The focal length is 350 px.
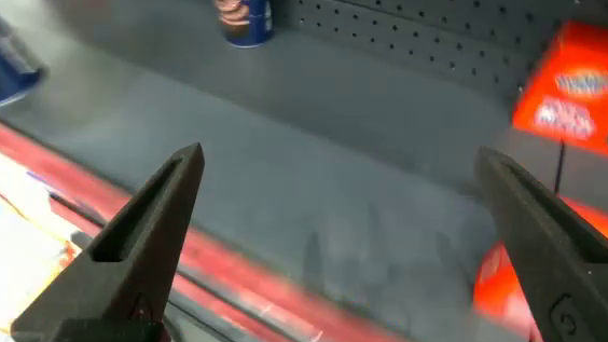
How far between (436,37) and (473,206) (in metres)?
0.202

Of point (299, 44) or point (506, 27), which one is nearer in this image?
point (506, 27)

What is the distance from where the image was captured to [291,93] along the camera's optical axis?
405mm

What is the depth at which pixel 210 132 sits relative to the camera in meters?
0.379

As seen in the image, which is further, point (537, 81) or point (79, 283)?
point (537, 81)

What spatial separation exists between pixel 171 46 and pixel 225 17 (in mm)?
87

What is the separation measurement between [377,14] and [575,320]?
0.404 meters

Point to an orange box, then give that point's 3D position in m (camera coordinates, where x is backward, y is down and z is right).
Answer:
(597, 92), at (-0.300, -0.070, 0.261)

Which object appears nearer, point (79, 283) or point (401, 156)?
point (79, 283)

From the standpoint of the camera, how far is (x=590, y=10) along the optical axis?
0.305 meters

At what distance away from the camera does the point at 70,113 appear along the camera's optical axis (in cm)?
39.7

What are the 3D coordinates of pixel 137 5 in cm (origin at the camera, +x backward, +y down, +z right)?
(-51.1, -23.9, -24.0)

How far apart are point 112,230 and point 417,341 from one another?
24.0 cm

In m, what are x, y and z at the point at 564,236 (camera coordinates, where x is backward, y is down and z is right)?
(-0.082, 0.016, 0.063)

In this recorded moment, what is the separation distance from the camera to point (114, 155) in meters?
0.364

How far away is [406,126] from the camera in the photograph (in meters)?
0.370

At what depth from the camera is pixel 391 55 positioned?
17.08 inches

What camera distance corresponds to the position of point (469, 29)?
0.372m
